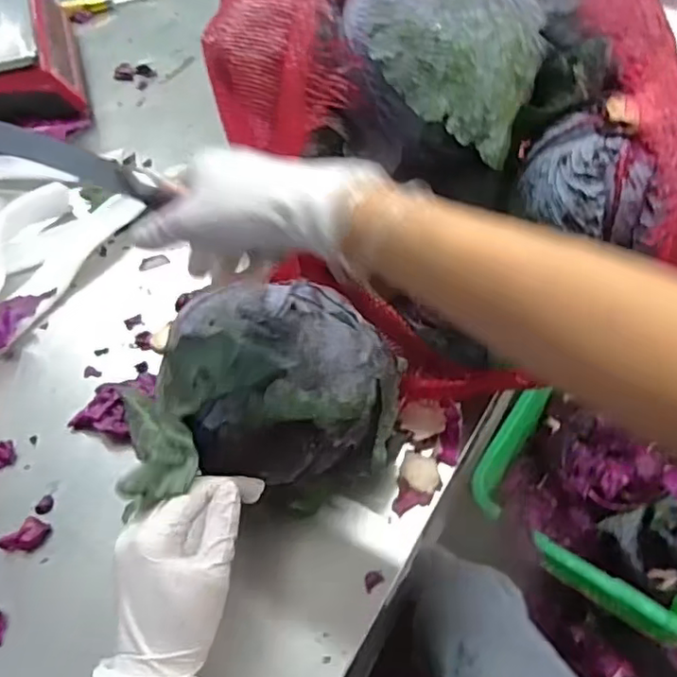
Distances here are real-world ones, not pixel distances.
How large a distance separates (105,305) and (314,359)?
0.329 m

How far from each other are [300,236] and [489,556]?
85.8cm

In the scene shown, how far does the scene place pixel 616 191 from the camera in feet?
1.349

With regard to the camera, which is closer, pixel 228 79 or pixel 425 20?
pixel 425 20

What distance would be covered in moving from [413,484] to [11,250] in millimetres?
504

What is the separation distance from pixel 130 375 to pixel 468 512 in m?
0.664

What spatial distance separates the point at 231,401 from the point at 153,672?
15.2 centimetres

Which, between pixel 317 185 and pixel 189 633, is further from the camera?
pixel 189 633

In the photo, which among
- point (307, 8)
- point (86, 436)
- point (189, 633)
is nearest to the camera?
point (189, 633)

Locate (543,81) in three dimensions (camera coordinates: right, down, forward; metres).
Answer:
(0.185, -0.232, 0.497)

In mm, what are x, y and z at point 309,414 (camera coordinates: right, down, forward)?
(-17, 48, 398)

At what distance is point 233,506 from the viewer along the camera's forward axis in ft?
1.266

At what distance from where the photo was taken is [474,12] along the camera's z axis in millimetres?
415

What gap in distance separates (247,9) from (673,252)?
16.34 inches

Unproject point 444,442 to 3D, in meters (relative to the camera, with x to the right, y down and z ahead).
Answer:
(0.094, 0.088, 0.512)

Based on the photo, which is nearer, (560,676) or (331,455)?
(331,455)

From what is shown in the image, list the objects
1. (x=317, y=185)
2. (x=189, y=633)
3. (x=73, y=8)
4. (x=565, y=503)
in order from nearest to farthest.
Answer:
(x=317, y=185), (x=189, y=633), (x=73, y=8), (x=565, y=503)

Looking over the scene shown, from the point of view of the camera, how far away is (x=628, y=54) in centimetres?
42.7

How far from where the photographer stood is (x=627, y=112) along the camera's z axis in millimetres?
407

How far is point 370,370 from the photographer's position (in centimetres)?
43.1

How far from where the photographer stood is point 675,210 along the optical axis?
1.302 ft

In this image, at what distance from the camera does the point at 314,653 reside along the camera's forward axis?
444mm

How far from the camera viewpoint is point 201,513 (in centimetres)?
38.9
